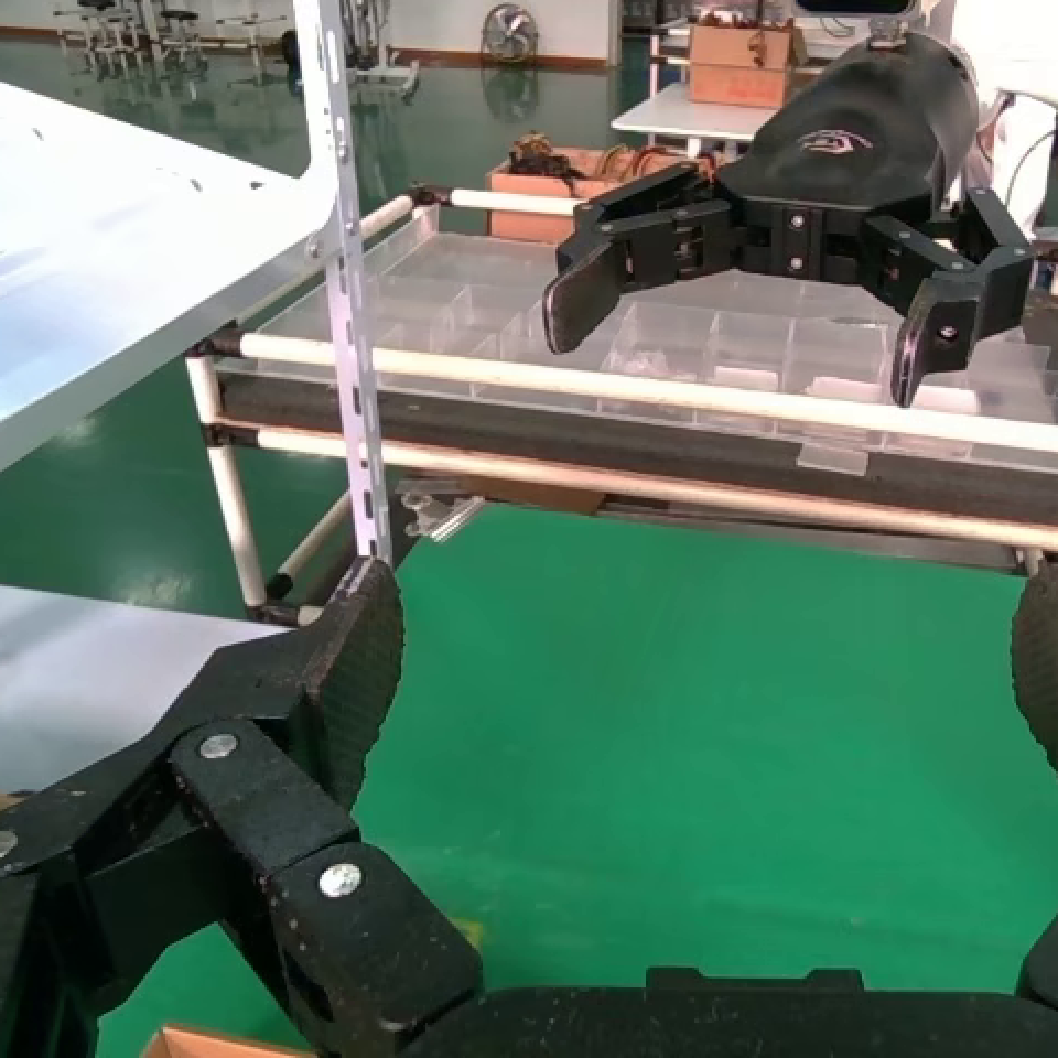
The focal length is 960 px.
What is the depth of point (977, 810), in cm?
58.5
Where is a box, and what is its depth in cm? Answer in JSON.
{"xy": [746, 60], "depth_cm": 331.4}
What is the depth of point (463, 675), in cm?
66.4
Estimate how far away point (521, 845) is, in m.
0.55
